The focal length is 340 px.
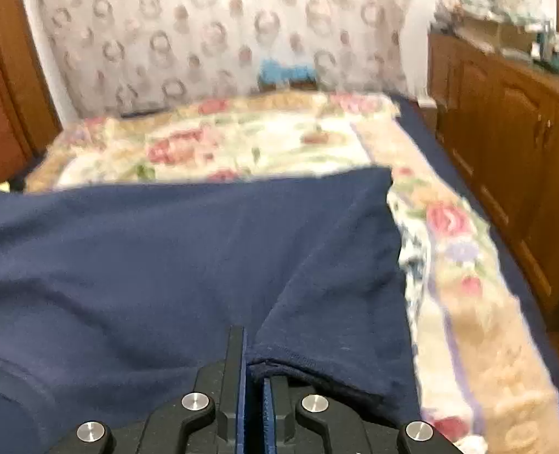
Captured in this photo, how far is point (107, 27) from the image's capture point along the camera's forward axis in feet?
5.276

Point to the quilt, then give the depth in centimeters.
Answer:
(452, 258), 56.5 centimeters

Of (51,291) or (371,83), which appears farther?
(371,83)

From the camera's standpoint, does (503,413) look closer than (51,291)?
No

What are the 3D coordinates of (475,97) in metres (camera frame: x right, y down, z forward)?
(0.936, -0.620, 1.325)

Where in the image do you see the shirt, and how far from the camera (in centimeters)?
[129,269], 20.9 centimeters

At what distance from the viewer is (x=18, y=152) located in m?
1.066

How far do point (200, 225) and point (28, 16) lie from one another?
2.415 metres

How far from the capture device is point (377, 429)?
0.224 ft

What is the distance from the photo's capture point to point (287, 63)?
5.974 feet

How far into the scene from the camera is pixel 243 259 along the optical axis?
8.13 inches

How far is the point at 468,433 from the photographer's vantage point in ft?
1.022

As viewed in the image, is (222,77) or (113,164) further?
(222,77)

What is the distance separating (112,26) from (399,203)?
195.1 cm

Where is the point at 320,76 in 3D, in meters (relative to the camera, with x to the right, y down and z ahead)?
(0.254, -0.884, 1.840)

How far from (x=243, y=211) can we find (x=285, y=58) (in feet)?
6.051

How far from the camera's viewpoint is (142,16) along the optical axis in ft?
5.243

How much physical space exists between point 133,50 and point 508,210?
7.086 ft

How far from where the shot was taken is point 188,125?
47.39 inches
